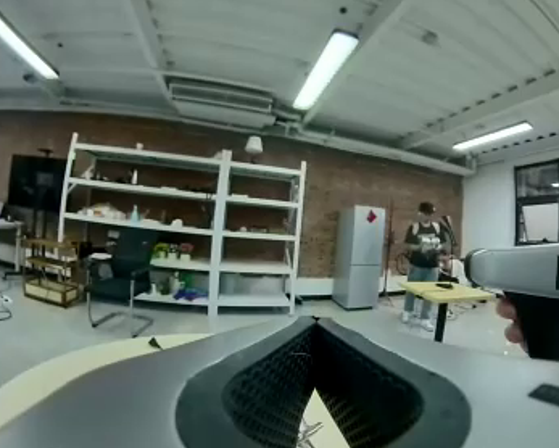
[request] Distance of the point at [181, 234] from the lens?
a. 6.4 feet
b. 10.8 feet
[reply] b. 10.8 feet
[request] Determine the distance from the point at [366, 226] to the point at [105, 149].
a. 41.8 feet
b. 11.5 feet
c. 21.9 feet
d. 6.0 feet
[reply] b. 11.5 feet
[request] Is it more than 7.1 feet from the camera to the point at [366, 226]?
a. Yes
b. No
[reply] a. Yes
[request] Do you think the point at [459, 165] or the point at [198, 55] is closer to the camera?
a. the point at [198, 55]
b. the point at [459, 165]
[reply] a. the point at [198, 55]
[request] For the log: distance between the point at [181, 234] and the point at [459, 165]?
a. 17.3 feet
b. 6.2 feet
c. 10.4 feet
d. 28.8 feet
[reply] a. 17.3 feet
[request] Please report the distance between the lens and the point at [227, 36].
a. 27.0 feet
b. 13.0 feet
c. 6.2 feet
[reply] c. 6.2 feet
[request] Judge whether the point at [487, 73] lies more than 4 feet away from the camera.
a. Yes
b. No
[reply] a. Yes
